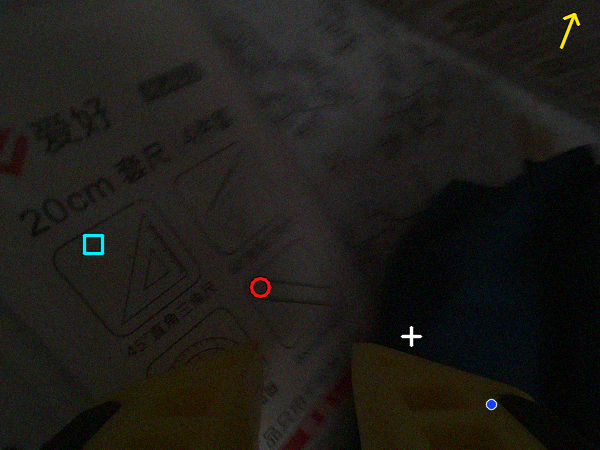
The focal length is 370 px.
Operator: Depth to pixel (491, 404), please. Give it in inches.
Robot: 2.4 inches
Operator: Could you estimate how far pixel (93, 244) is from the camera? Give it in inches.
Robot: 3.3 inches
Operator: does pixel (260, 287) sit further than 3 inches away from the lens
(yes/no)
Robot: yes
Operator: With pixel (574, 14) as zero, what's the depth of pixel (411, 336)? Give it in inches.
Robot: -5.2 inches
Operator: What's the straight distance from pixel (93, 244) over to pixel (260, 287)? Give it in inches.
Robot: 1.8 inches
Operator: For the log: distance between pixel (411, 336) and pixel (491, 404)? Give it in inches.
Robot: 1.6 inches
